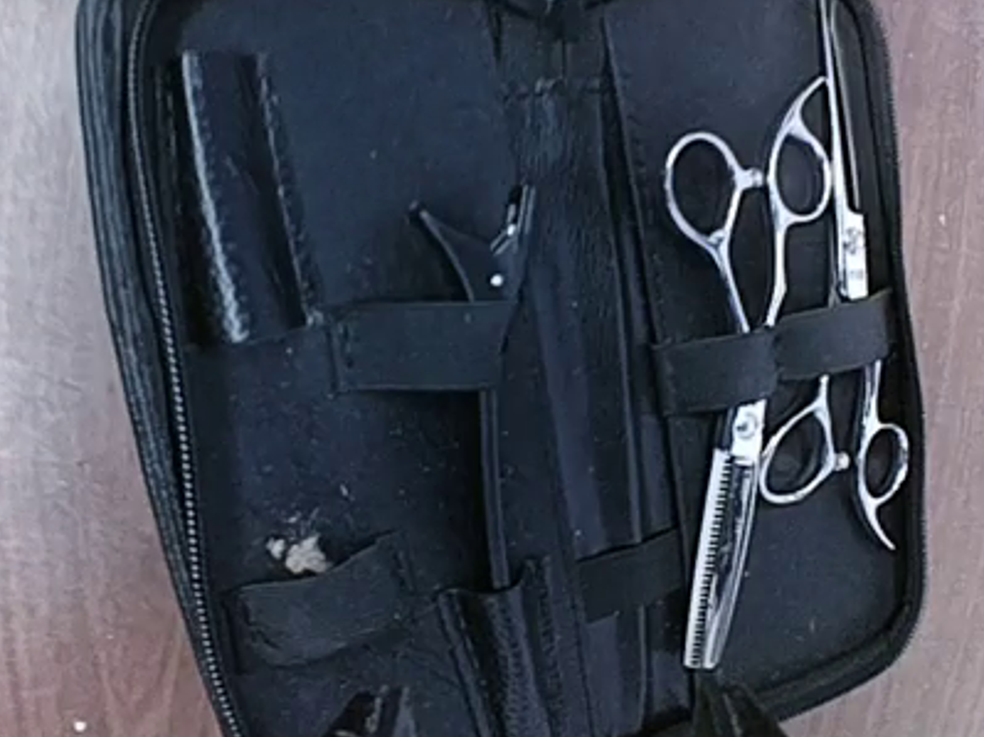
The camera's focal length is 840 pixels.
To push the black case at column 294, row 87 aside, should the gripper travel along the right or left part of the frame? Left.
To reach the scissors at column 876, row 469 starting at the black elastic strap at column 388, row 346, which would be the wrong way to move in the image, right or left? Left.
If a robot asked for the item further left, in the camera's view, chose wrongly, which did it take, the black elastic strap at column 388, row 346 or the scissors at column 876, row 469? The scissors.
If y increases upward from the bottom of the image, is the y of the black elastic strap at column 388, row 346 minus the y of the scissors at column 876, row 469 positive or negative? Positive.
